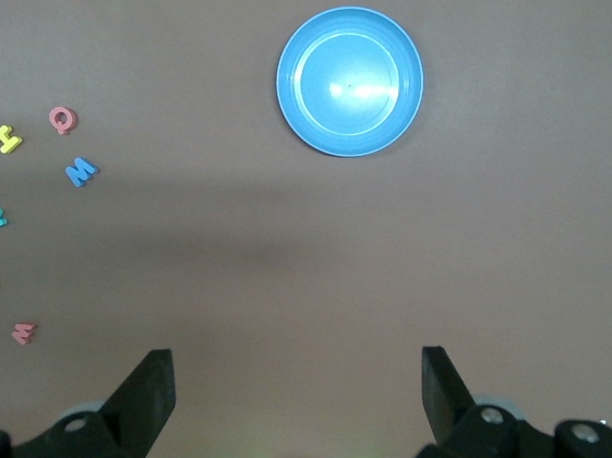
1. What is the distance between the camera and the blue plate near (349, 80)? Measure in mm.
I'd say 582mm.
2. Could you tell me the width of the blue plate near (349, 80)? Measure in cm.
Somewhere near 19.5cm.
